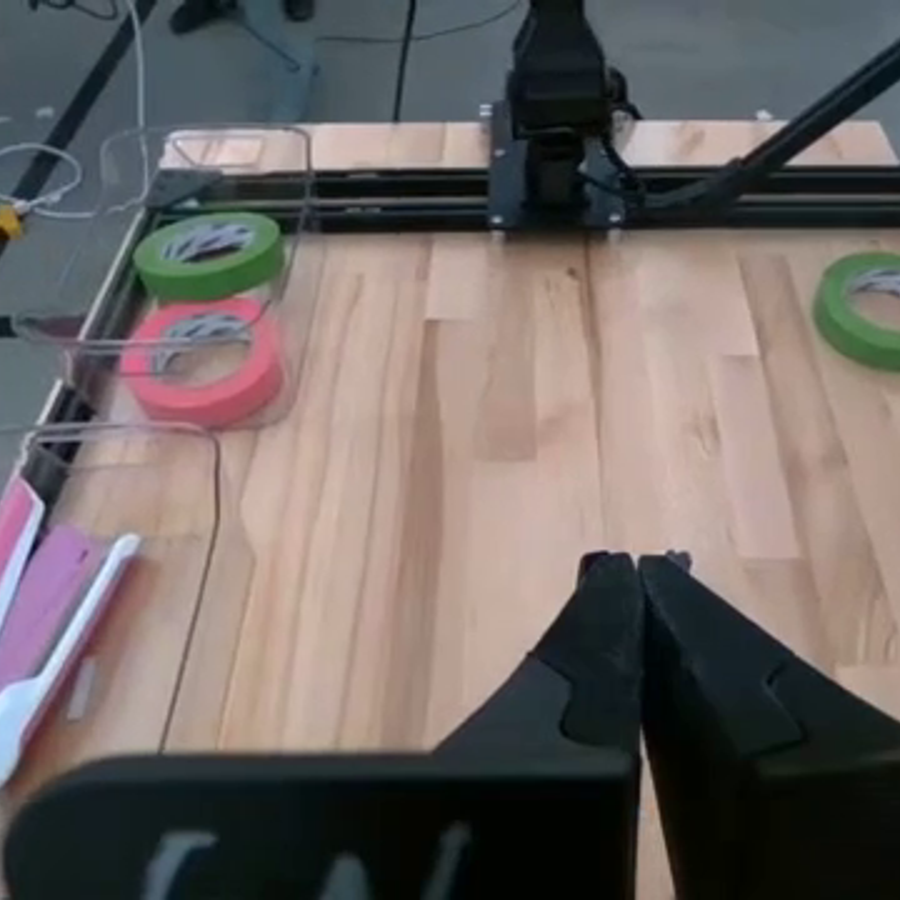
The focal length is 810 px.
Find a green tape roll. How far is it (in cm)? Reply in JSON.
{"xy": [896, 351], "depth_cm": 65.0}
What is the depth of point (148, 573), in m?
0.537
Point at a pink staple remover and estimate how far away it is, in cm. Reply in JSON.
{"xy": [36, 591], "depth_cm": 47.7}
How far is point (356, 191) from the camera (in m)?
0.779
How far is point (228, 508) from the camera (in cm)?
57.0
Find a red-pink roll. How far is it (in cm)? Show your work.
Position in the image: (213, 403)
Edge pixels: (120, 372), (280, 357)
Span in the image = sqrt((280 - 120)**2 + (372 - 357)**2) = 161 px
True span ~ 12.2 cm
Distance = focal length * true span / span in the image = 810 * 12.2 / 161 = 61.4 cm
